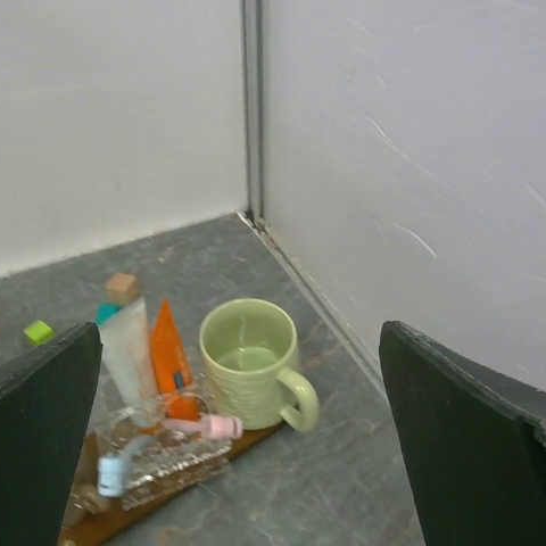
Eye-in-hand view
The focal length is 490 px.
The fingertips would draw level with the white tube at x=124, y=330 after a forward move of 4.7 inches.
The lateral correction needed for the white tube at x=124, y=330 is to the left.
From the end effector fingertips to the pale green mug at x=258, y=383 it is 11.5 inches.
